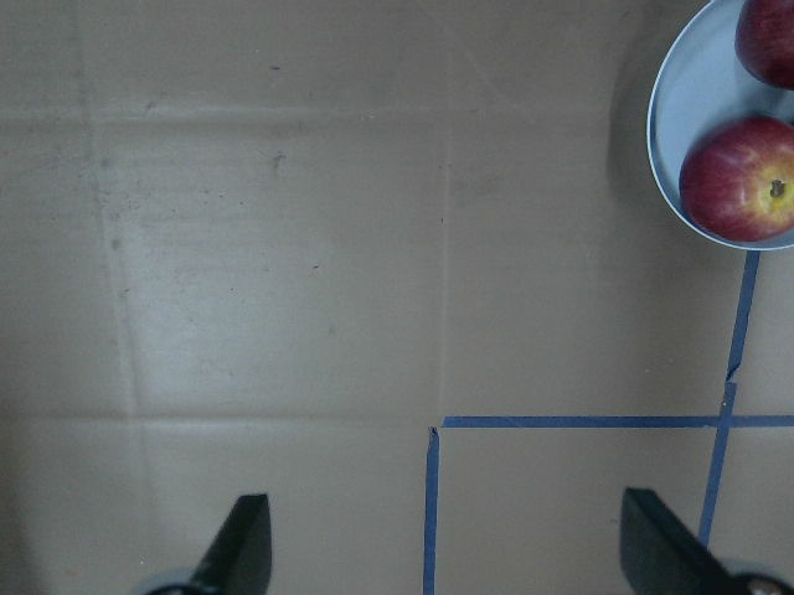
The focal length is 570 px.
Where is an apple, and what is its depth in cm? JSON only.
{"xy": [737, 170], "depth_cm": 34.6}
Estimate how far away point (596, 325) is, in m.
0.441
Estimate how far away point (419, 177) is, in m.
0.411
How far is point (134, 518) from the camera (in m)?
0.487
